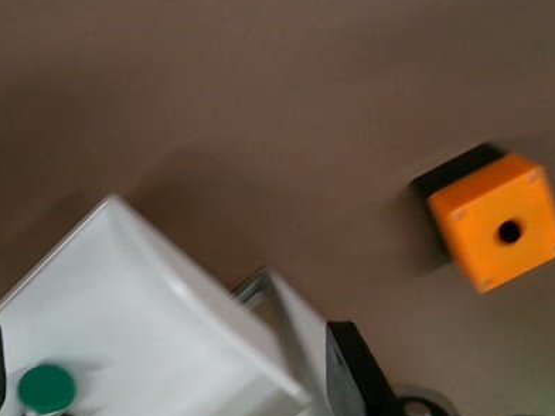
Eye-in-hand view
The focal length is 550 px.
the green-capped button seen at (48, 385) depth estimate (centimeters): 37.1
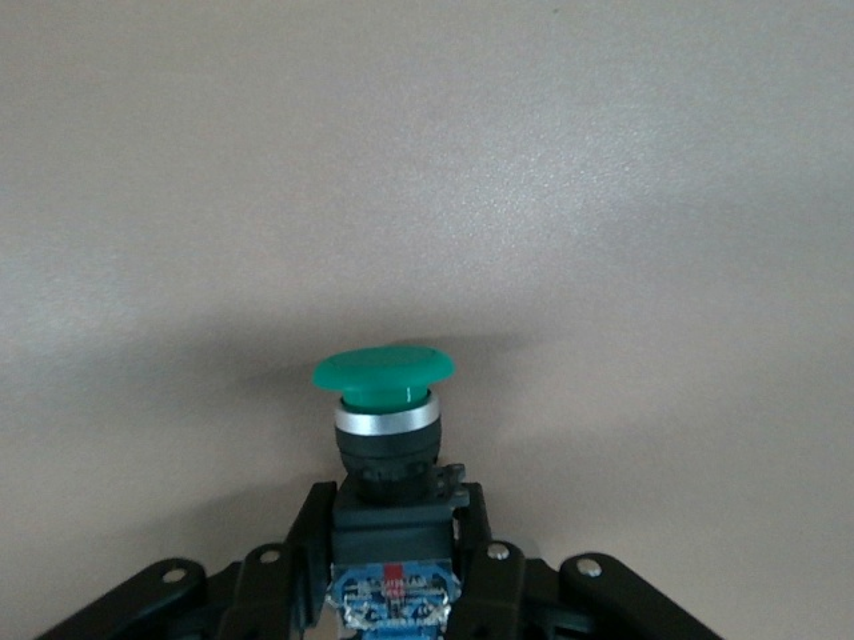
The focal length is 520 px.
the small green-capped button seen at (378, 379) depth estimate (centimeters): 13.4
